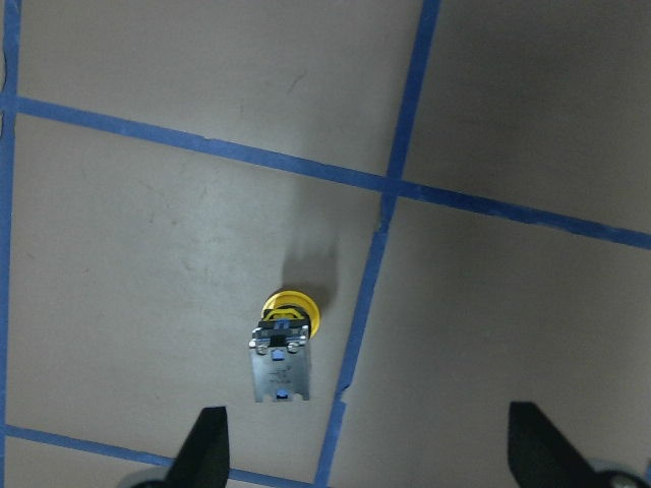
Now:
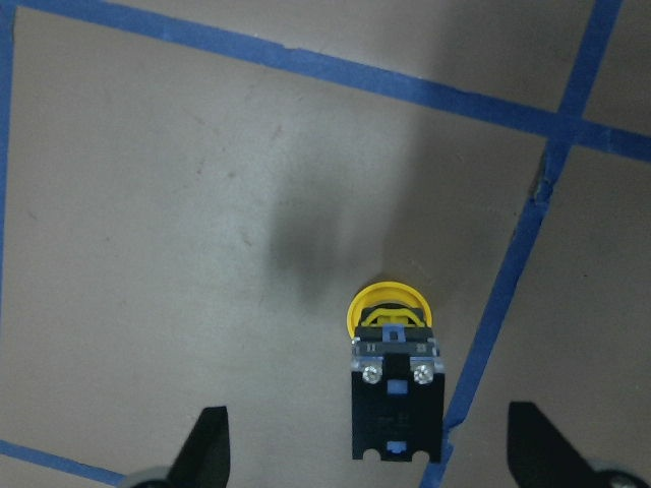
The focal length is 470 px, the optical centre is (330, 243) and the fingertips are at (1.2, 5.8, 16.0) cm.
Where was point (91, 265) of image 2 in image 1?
[75, 290]
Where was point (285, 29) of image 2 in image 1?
[203, 127]
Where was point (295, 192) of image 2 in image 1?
[219, 233]
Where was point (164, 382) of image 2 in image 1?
[134, 372]
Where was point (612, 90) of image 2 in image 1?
[419, 161]
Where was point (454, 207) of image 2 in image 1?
[327, 239]
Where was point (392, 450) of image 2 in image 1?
[279, 395]
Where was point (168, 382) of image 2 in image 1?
[137, 372]
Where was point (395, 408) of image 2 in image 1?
[278, 369]
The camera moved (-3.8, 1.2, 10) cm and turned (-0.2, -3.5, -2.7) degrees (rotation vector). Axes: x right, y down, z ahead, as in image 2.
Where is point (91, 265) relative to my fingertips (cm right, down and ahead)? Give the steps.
In image 1: (75, 290)
Lens distortion: small
With the camera's turn undone = (75, 290) rotated by (0.2, 3.5, 2.7) degrees = (109, 276)
Disparity in x = 109 - 91 = 18 px
Pixels from centre = 109 - 330 = -221 px
Depth = (focal length * move right - pixels from centre * move ahead) / disparity = (470 * (-3.8) - (-221) * 10) / 18 = (-1786 - (-2210)) / 18 = 424 / 18 = 23.6 cm
Right of the camera = (x - centre x) * depth / focal length = (91 - 330) * 23.6 / 470 = -12.0 cm
Down from the camera = (y - centre y) * depth / focal length = (265 - 243) * 23.6 / 470 = 1.1 cm
From the fingertips = (right, down, depth) - fingertips = (-12.0, 1.1, 23.6) - (1.2, 5.8, 16.0) = (-13.2, -4.7, 7.6) cm
Between the fingers? no
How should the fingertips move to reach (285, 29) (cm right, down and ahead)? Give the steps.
In image 1: (203, 127)
Lens distortion: small
With the camera's turn undone = (203, 127) rotated by (0.2, 3.5, 2.7) degrees = (239, 122)
Disparity in y = 122 - 29 = 93 px
Pixels from centre = 122 - 243 = -121 px
Depth = (focal length * move down - pixels from centre * move ahead) / disparity = (470 * 1.2 - (-121) * 10) / 93 = (564 - (-1210)) / 93 = 1774 / 93 = 19.1 cm
Right of the camera = (x - centre x) * depth / focal length = (285 - 330) * 19.1 / 470 = -1.8 cm
Down from the camera = (y - centre y) * depth / focal length = (29 - 243) * 19.1 / 470 = -8.7 cm
From the fingertips = (right, down, depth) - fingertips = (-1.8, -8.7, 19.1) - (1.2, 5.8, 16.0) = (-3.0, -14.5, 3.1) cm
Between the fingers? no
